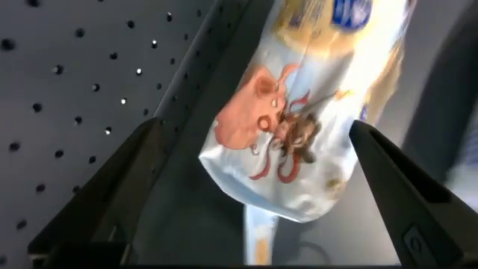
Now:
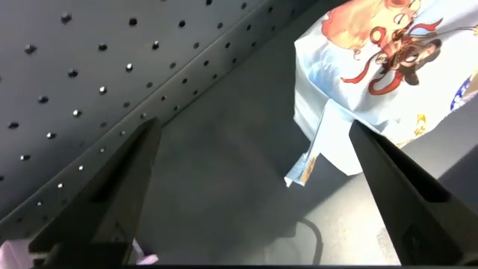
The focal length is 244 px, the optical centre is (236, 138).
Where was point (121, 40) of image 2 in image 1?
[74, 140]
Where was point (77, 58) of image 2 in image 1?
[39, 174]
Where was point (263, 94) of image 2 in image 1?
hidden
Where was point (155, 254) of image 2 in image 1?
out of view
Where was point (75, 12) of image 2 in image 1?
[20, 137]
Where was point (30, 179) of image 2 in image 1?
out of view
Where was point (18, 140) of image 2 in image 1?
out of view
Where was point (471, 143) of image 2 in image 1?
[418, 92]
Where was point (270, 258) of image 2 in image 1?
out of view
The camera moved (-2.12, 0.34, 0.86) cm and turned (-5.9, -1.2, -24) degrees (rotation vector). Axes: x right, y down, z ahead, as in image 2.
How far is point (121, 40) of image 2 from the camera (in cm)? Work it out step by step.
In image 1: (74, 140)
Lens distortion: small
With the camera's turn undone = (74, 140) rotated by (5.9, 1.2, 24) degrees = (97, 50)
Shift in x = 97 - 121 = -24 px
Pixels from centre = 97 - 236 = -139 px
Depth = (focal length * move right - pixels from centre * move ahead) / shift = (244 * (-2.12) - (-139) * 0.86) / (-24) = (-517.28 - (-119.54)) / (-24) = -397.74 / (-24) = 16.6 cm
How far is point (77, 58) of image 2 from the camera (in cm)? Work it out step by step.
In image 1: (39, 174)
Lens distortion: small
With the camera's turn undone = (39, 174) rotated by (5.9, 1.2, 24) degrees = (53, 68)
Shift in x = 53 - 77 = -24 px
Pixels from centre = 53 - 236 = -183 px
Depth = (focal length * move right - pixels from centre * move ahead) / shift = (244 * (-2.12) - (-183) * 0.86) / (-24) = (-517.28 - (-157.38)) / (-24) = -359.9 / (-24) = 15.0 cm
